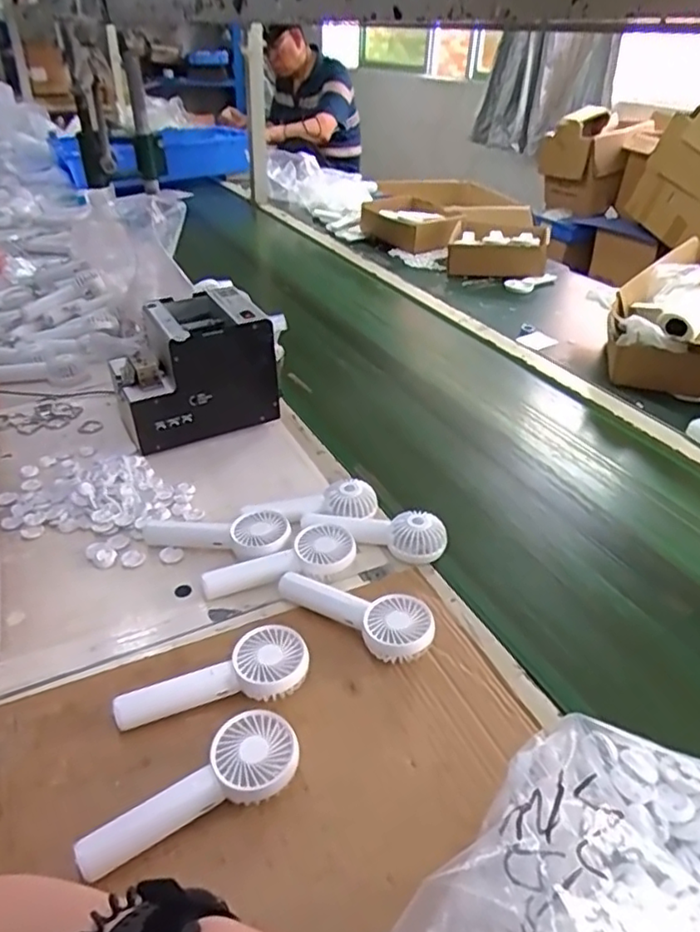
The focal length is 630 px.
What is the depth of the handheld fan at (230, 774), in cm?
41.2
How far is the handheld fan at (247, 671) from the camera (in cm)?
49.1
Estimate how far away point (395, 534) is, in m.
0.625
